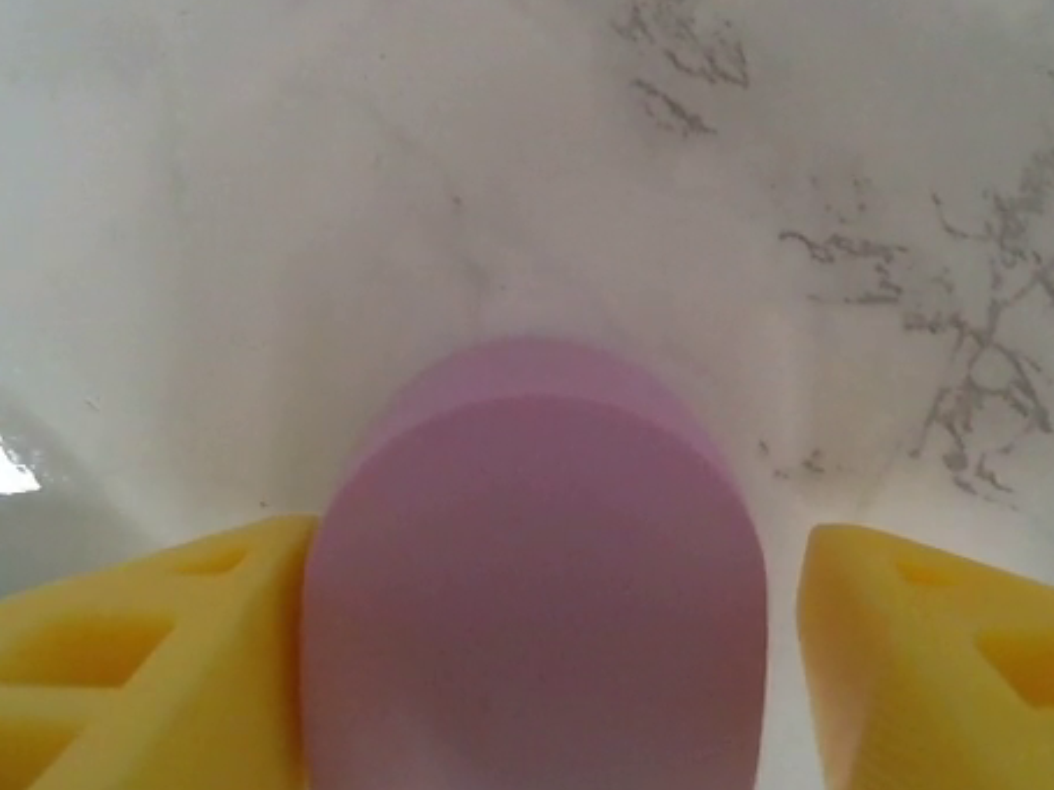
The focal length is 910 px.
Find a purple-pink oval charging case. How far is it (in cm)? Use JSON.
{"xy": [530, 591], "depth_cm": 7.4}
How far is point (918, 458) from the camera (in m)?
0.099
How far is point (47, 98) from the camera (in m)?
0.088
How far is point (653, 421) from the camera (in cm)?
7.4
